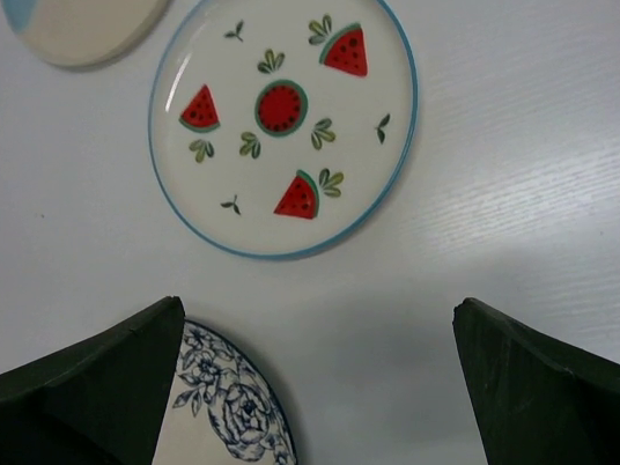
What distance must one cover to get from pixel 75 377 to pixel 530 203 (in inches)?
10.07

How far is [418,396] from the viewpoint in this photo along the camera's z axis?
28.7cm

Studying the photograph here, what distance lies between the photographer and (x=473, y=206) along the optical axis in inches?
10.96

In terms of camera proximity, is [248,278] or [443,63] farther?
[248,278]

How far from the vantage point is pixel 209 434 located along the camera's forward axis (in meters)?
0.340

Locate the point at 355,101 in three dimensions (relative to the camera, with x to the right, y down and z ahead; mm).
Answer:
(31, -89, 308)

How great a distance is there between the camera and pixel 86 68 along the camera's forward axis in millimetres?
405

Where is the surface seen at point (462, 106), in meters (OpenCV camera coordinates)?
(0.096, -0.079, 0.283)

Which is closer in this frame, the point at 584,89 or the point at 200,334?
the point at 584,89

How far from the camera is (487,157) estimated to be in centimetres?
27.6

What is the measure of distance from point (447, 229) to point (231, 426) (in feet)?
0.687

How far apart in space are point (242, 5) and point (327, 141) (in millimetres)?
130

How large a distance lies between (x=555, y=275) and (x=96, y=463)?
252 mm

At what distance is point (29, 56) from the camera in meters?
0.433

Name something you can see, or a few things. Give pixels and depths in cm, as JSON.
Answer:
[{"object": "blue floral plate", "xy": [226, 415], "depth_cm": 33.5}]

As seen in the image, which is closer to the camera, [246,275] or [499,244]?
[499,244]

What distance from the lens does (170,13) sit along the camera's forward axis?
0.373 metres

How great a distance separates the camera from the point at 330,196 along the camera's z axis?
1.024ft
